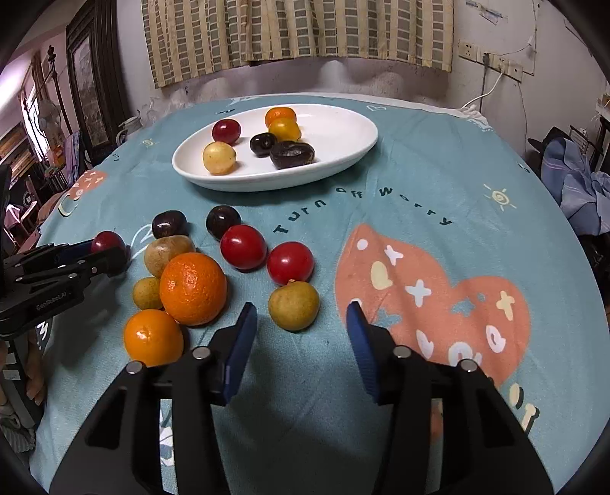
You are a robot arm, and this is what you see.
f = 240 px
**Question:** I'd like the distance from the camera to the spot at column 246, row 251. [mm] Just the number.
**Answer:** 152

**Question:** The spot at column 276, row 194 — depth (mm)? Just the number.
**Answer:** 219

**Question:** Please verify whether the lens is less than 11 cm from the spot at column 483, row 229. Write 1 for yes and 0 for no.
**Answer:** 0

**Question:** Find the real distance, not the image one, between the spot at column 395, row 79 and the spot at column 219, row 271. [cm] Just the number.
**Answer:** 105.9

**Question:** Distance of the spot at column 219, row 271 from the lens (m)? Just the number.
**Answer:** 0.133

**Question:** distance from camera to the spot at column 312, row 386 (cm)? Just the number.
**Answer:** 10.5

